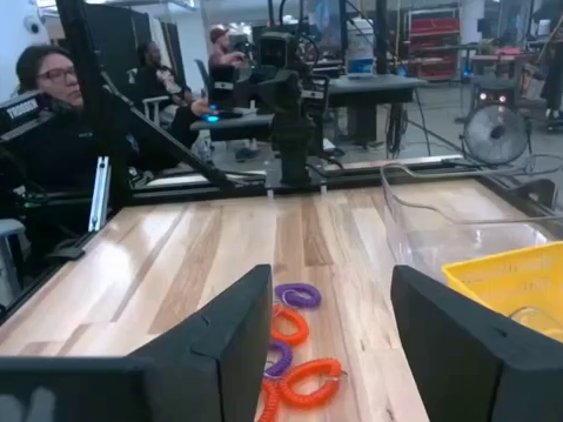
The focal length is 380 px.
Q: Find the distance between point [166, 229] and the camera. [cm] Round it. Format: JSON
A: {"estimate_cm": 67}
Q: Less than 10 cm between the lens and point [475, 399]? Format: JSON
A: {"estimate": true}
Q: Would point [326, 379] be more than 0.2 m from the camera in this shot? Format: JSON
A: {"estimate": true}
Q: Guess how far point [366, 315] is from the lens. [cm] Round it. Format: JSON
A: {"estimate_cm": 41}
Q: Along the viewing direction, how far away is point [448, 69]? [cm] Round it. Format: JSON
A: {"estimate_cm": 386}
